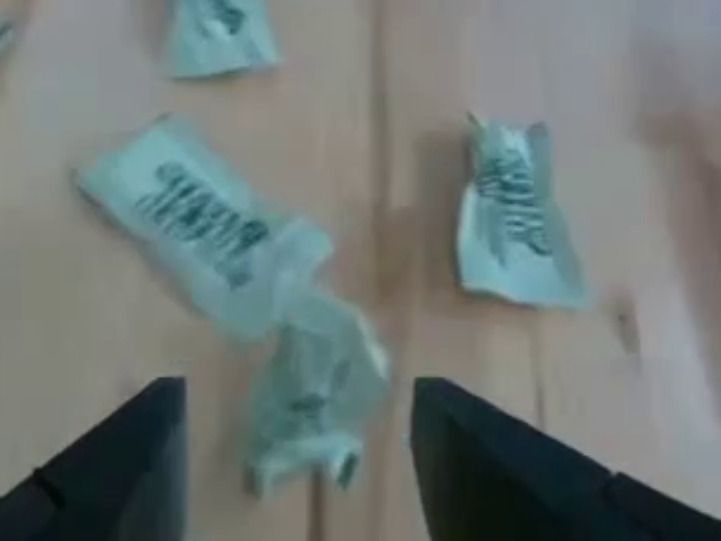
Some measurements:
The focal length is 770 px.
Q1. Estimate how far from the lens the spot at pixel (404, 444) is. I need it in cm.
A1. around 18 centimetres

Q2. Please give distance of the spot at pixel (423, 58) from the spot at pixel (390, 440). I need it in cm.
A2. around 12 centimetres

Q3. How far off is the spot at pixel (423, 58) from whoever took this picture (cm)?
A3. around 24 centimetres

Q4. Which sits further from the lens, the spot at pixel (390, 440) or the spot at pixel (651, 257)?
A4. the spot at pixel (651, 257)

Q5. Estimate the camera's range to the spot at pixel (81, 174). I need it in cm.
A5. around 18 centimetres

